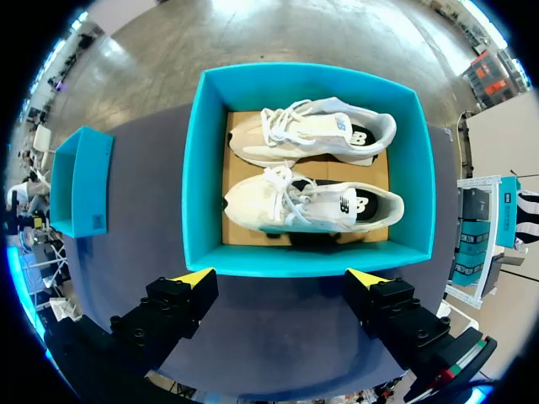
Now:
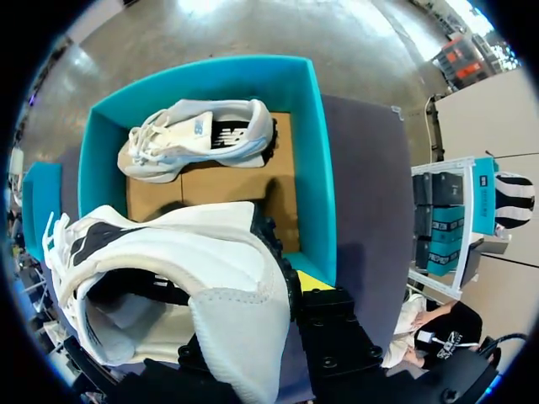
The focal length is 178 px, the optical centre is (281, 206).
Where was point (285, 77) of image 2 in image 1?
[396, 100]
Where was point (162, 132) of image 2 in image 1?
[300, 120]
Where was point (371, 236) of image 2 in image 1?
hidden
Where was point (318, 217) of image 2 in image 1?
[420, 209]
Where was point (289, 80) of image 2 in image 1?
[398, 103]
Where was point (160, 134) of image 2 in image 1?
[296, 121]
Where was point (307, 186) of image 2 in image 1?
[408, 187]
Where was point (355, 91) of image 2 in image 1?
hidden
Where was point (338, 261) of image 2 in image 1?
hidden
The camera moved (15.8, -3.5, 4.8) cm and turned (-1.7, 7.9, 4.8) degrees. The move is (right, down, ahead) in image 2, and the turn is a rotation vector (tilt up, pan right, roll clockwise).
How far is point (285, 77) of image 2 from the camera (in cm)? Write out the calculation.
Match in image 1: (396, 100)
Lens distortion: too large to triangulate
Depth by eye: about 20.6 cm
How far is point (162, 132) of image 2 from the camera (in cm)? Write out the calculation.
Match in image 1: (300, 120)
Lens distortion: too large to triangulate
Depth by eye: about 20.2 cm
